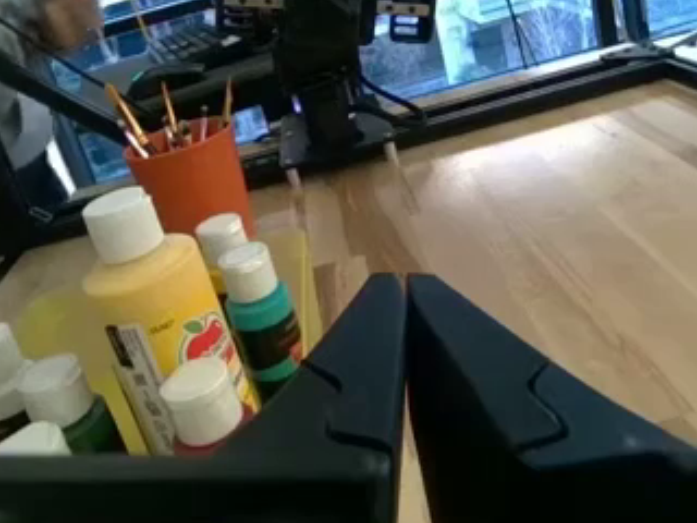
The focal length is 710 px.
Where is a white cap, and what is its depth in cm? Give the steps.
Location: (125, 232)
Endpoints: (92, 237), (155, 212)
Size in the image = sqrt((155 - 92)**2 + (237 - 212)**2) = 68 px
Physical size ~ 2.5 cm
Distance = focal length * physical size / size in the image = 710 * 2.5 / 68 = 26.1 cm
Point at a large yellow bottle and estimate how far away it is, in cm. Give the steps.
Location: (149, 288)
Endpoints: (106, 335), (214, 293)
Size in the image = sqrt((214 - 106)**2 + (335 - 293)**2) = 116 px
Physical size ~ 4.5 cm
Distance = focal length * physical size / size in the image = 710 * 4.5 / 116 = 27.5 cm
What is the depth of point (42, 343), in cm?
45.8
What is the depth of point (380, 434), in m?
0.059
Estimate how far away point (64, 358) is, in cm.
30.4
